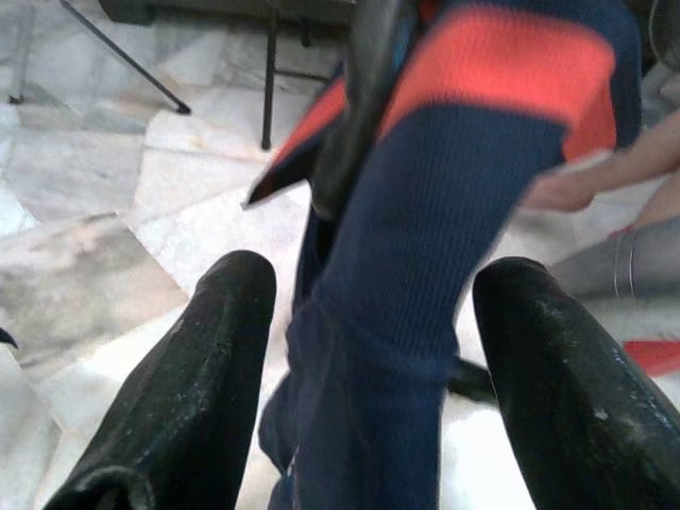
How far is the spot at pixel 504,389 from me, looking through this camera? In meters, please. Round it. 0.08 m
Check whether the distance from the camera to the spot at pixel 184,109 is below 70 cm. Nope
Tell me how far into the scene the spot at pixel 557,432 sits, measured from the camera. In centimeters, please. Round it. 6 cm
